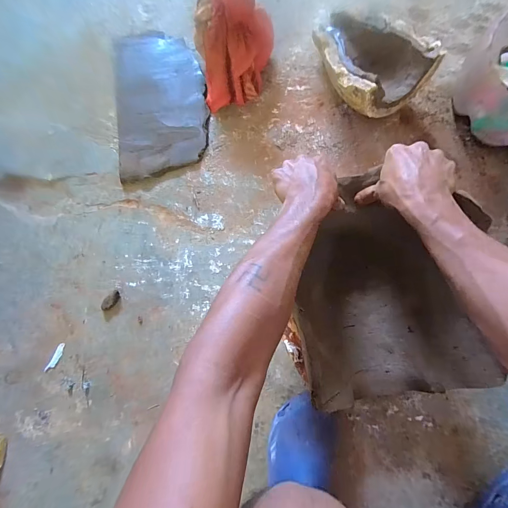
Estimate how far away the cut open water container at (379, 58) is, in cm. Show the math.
Opposite edges: (312, 32), (422, 89)
Actual span ≈ 24.5 cm
Span in the image = sqrt((422 - 312)^2 + (89 - 32)^2) = 124 px
Focal length ≈ 280 px
Distance = focal length * actual span / span in the image = 280 * 24.5 / 124 = 55.3 cm
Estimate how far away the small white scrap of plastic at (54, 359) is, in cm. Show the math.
Opposite edges: (63, 342), (46, 371)
Actual span ≈ 6.7 cm
Span in the image = sqrt((63 - 46)^2 + (371 - 342)^2) = 34 px
Distance = focal length * actual span / span in the image = 280 * 6.7 / 34 = 55.2 cm
